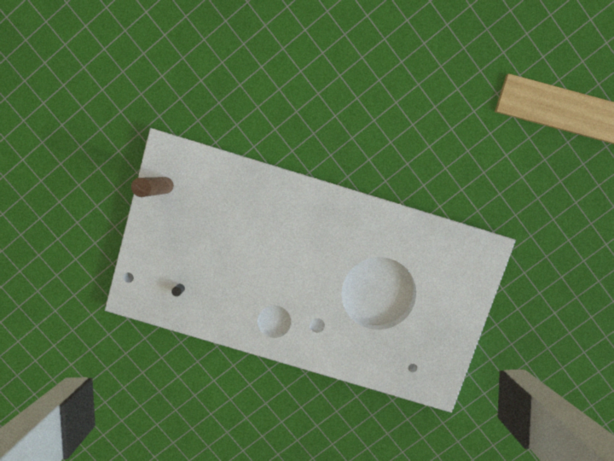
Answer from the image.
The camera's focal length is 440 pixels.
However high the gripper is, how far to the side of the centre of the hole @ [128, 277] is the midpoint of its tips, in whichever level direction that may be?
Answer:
approx. 10.6 centimetres
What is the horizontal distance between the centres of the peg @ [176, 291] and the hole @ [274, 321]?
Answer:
approx. 5.9 centimetres
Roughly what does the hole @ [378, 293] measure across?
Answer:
approx. 4.4 centimetres
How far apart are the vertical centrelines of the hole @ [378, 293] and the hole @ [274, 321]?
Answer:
approx. 6.4 centimetres
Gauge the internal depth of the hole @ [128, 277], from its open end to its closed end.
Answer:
approx. 0.7 centimetres
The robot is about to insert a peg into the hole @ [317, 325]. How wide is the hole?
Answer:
approx. 0.9 centimetres
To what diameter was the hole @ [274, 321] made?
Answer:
approx. 2.0 centimetres
